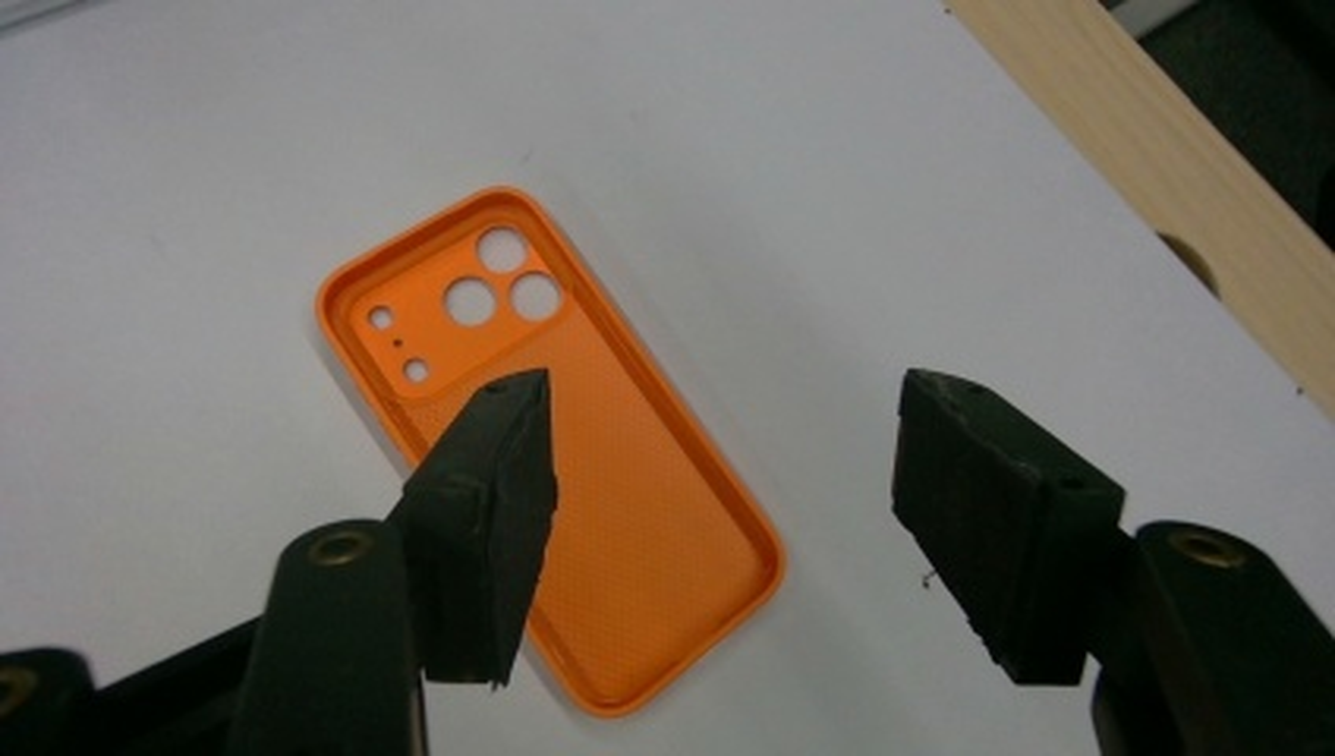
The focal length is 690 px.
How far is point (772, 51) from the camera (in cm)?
26.3
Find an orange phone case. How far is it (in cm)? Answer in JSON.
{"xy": [464, 307], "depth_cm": 21.8}
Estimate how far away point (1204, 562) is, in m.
0.063
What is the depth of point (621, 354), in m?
0.218
